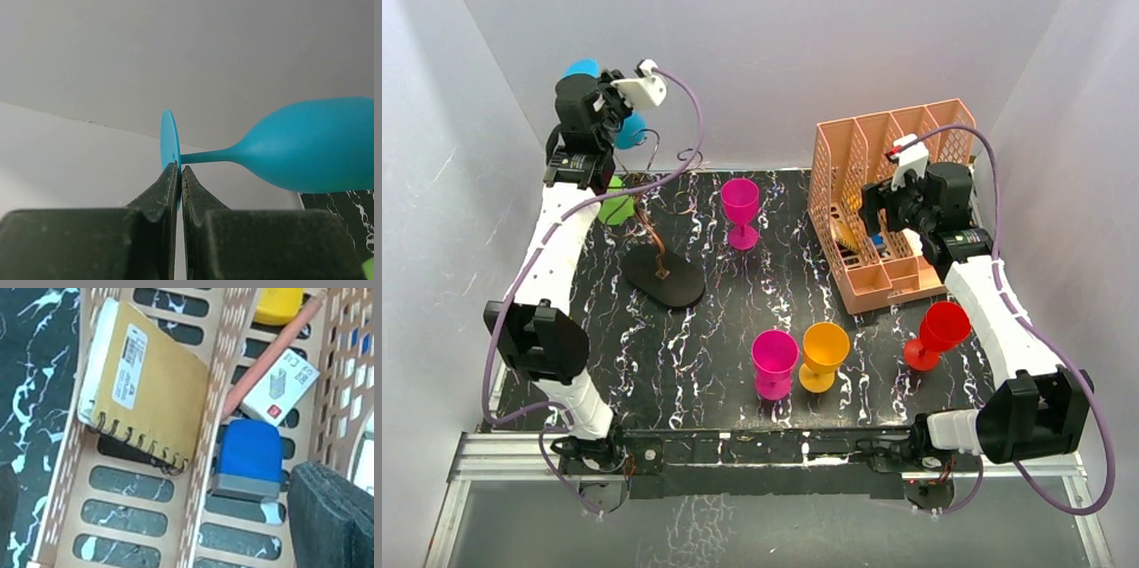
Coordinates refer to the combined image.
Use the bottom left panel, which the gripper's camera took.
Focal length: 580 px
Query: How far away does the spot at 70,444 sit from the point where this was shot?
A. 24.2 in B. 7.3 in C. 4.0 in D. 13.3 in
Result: D. 13.3 in
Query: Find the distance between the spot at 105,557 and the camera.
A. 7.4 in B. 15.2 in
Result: B. 15.2 in
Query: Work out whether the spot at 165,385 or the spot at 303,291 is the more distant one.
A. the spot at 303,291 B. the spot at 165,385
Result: A. the spot at 303,291
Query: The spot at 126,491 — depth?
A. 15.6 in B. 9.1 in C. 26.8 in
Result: A. 15.6 in
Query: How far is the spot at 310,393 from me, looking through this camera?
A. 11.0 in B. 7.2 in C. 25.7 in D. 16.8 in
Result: D. 16.8 in
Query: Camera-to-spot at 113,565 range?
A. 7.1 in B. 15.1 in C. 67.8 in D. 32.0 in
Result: B. 15.1 in
